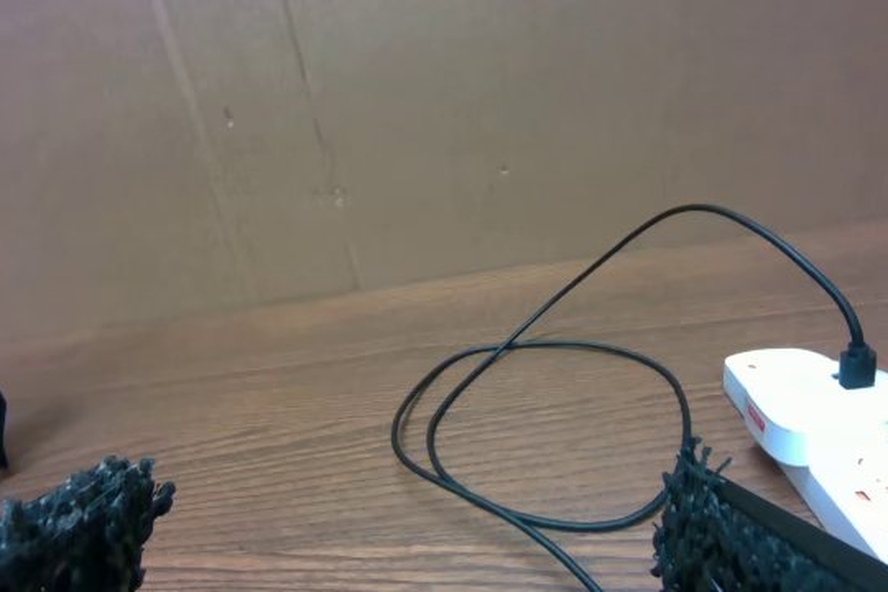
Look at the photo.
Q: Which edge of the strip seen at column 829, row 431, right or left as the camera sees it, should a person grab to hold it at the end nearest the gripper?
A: left
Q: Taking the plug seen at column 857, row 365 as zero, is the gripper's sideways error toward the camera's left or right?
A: left
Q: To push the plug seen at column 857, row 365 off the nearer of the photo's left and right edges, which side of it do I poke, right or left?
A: left
